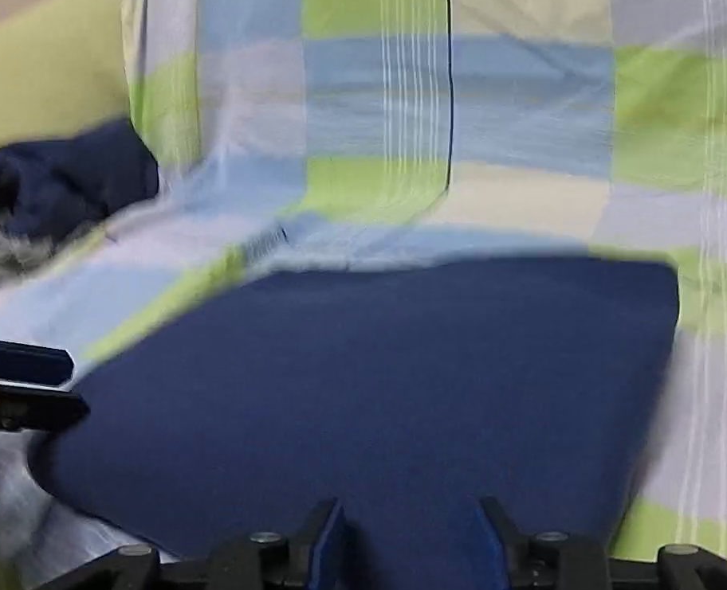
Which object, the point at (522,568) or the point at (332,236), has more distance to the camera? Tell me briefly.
I think the point at (332,236).
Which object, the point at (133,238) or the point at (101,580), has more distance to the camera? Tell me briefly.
I think the point at (133,238).
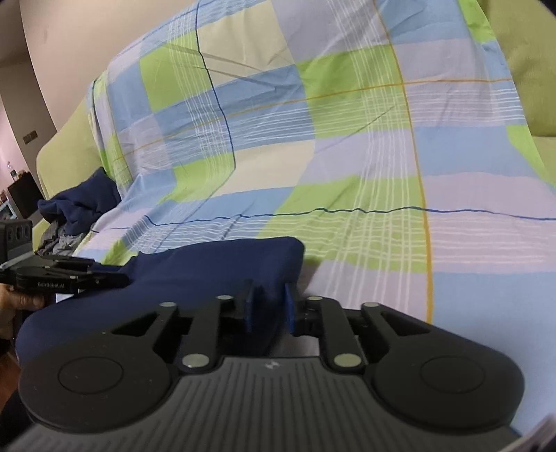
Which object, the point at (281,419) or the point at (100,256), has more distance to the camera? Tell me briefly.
I think the point at (100,256).
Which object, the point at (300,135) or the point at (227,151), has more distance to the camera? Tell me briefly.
I think the point at (227,151).
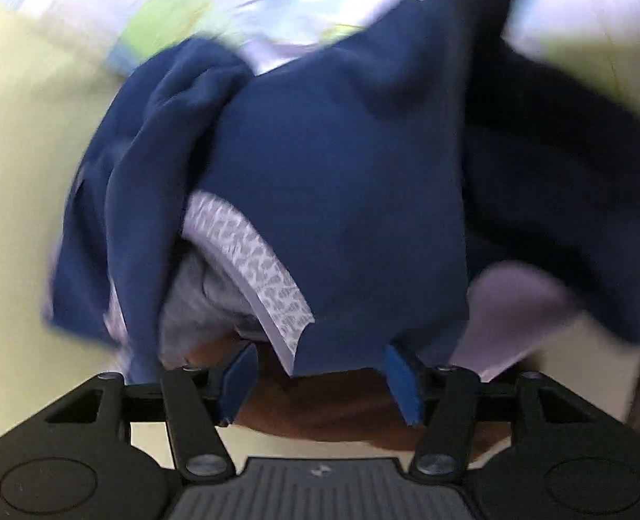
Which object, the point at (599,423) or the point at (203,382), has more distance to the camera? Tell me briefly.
I think the point at (203,382).
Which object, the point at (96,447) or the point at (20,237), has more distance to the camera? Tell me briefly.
I think the point at (20,237).
